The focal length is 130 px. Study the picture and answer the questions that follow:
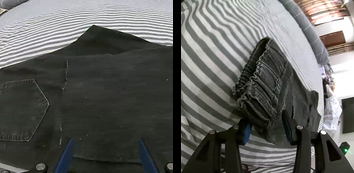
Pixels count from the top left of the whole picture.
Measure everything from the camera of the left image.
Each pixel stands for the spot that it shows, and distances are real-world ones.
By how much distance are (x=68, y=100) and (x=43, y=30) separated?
268 mm

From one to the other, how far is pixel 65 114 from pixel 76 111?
0.051ft

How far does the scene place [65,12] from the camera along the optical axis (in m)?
0.407

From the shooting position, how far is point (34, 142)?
0.543 ft

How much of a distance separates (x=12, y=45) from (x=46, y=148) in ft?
1.071

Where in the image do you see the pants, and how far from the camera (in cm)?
(106,98), 17.5 cm

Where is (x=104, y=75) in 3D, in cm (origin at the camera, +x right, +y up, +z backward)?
(2.8, 1.8, -19.7)

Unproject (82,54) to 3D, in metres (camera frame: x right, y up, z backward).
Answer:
(-0.009, 0.059, -0.237)

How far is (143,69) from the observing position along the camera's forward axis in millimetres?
188

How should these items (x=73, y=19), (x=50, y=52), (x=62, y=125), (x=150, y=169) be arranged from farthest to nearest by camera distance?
(x=73, y=19) > (x=50, y=52) > (x=62, y=125) > (x=150, y=169)

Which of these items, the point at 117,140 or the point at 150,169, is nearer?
the point at 150,169

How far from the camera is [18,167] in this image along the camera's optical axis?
15.4 cm

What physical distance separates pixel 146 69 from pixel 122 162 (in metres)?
0.139

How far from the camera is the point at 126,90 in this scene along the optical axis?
17.6cm

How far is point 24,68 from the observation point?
247mm

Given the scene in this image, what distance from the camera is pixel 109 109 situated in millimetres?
165

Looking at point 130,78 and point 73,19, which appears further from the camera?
point 73,19

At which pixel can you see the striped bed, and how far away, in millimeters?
(127, 10), 348 millimeters

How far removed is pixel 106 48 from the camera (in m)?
0.229
